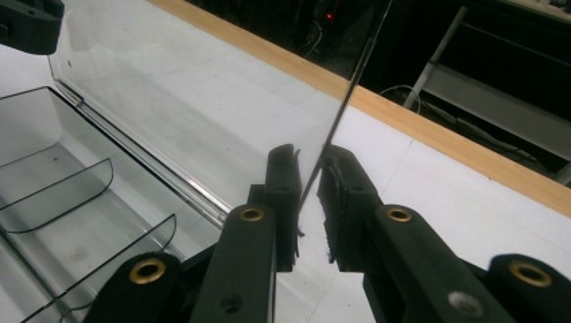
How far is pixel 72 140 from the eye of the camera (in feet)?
0.67

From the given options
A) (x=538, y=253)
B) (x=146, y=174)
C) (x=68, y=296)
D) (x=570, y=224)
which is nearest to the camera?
(x=68, y=296)

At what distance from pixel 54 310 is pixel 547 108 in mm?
1683

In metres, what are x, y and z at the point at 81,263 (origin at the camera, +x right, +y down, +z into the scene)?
(-0.106, 0.053, 0.152)

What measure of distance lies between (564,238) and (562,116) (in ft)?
4.55

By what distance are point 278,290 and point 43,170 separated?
0.554 ft

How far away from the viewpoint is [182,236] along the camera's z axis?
6.48 inches

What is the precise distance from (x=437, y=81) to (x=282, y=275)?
1.53 m

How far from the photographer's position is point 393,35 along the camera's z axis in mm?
1430

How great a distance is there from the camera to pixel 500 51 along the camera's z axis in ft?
4.06

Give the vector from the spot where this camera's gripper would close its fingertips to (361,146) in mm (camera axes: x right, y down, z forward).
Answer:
(64, -21, 166)

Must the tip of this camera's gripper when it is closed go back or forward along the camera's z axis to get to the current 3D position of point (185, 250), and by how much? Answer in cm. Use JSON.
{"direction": "forward", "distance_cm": 5.3}

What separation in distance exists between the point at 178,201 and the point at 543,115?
163.7cm

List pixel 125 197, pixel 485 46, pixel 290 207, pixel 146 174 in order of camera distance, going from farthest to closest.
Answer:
1. pixel 485 46
2. pixel 125 197
3. pixel 146 174
4. pixel 290 207

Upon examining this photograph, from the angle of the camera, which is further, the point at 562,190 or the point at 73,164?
the point at 562,190

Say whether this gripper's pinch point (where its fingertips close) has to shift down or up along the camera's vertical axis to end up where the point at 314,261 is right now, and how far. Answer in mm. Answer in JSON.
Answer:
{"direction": "down", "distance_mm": 56}

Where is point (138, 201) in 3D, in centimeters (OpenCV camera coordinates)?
(-9.1, 2.5, 18.0)

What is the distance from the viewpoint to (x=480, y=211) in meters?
0.25

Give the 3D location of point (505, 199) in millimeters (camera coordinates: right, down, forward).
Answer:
(202, 35, 265)

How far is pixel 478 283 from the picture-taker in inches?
1.97

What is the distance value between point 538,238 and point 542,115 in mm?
1402

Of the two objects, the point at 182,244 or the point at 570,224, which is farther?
the point at 570,224

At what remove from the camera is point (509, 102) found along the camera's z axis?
1.31 m

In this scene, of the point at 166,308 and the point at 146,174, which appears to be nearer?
the point at 166,308

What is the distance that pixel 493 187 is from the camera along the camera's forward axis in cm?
27.4

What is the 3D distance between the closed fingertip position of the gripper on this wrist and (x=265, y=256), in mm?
57

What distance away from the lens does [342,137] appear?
283 millimetres
